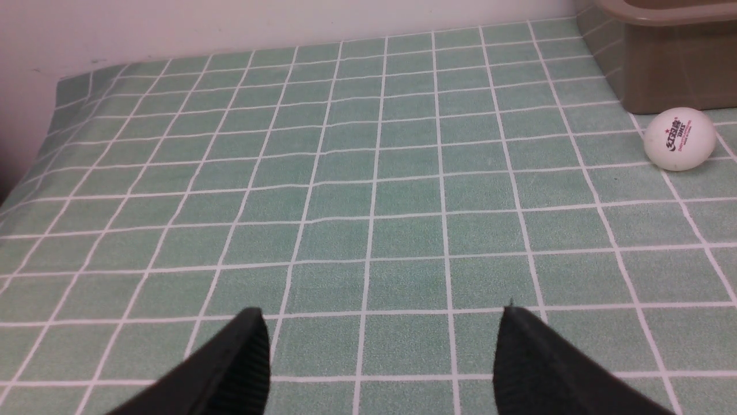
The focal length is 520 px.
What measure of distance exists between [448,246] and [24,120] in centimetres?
60.5

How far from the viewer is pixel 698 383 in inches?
9.67

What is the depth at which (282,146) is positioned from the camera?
435 millimetres

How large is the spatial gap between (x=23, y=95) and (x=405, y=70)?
47.3 cm

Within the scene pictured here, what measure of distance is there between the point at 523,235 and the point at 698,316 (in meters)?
0.102

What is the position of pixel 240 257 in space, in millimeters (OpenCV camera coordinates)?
(-86, 28, 345)

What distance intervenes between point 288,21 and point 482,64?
0.708ft

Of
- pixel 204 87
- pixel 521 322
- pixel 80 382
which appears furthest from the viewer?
pixel 204 87

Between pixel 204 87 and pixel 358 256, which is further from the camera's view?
pixel 204 87

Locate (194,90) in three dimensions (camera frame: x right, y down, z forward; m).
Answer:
(-0.177, -0.126, 0.528)

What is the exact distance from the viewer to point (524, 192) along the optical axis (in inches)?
14.05

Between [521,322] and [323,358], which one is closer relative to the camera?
[521,322]

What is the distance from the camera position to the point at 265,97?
19.68 inches

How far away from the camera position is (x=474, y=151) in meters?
0.397

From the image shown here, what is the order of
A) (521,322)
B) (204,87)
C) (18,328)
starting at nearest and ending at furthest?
(521,322), (18,328), (204,87)

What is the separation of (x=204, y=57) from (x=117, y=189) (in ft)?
0.745

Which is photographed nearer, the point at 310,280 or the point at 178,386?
the point at 178,386

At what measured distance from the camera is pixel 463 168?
0.384 m

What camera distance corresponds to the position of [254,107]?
487 mm

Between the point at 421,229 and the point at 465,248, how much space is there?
33 millimetres

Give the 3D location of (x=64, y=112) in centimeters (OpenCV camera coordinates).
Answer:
(-31.0, -10.4, 53.0)

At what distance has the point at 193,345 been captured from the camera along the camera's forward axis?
298mm

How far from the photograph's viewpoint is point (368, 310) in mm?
300
